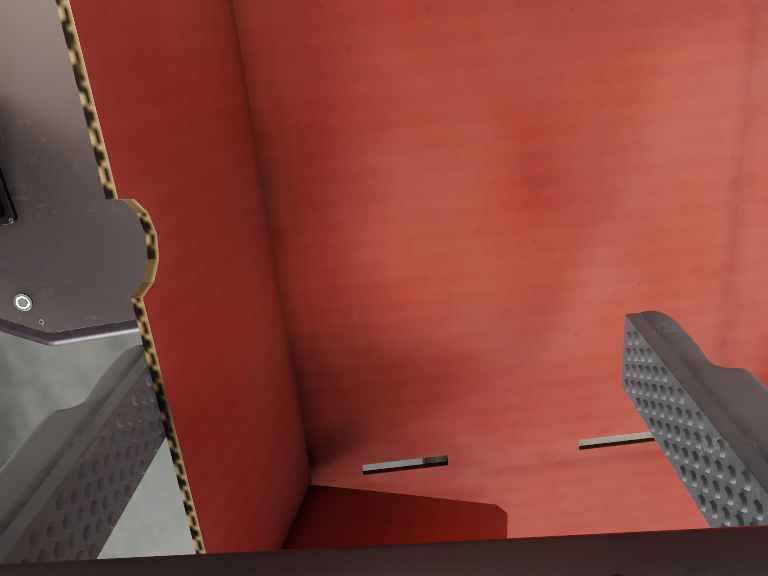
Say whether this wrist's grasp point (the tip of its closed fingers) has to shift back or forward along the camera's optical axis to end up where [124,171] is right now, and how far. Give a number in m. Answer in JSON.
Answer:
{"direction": "back", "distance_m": 0.026}

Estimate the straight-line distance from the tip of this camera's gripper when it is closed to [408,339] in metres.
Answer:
0.070

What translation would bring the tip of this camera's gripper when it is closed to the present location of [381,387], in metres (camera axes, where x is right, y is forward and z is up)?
(-0.003, 0.076, -0.017)

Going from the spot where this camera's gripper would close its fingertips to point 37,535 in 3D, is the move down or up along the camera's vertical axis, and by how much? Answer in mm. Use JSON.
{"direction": "down", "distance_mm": 20}

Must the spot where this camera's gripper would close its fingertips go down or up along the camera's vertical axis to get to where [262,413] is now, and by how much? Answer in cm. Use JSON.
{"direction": "down", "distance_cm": 2.0}

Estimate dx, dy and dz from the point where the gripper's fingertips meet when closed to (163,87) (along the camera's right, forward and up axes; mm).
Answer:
(-54, -10, 65)

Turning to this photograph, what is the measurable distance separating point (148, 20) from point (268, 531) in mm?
151

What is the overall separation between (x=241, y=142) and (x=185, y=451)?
0.090 meters

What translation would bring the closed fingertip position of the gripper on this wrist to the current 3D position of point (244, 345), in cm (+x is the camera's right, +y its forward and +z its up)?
(-4.4, 3.1, 0.2)

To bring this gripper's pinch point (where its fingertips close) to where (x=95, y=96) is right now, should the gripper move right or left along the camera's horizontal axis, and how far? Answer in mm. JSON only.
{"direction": "left", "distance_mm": 59}

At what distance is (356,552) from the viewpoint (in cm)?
7.3

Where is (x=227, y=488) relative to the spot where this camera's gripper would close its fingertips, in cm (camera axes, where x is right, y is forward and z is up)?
(-4.5, 1.8, -3.6)

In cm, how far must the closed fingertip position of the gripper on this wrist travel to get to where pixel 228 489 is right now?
6.1

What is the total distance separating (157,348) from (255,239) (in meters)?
0.063

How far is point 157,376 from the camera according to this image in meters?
0.150

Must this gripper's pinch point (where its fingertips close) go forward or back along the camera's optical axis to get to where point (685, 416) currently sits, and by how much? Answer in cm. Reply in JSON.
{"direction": "back", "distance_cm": 4.0}

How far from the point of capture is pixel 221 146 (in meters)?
0.182

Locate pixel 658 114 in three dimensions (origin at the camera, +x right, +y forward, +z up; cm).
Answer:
(8.7, 20.9, 5.5)

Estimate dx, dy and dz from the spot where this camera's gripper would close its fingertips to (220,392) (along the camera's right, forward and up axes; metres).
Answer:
(-0.047, 0.015, -0.009)

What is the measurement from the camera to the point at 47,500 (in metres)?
0.108
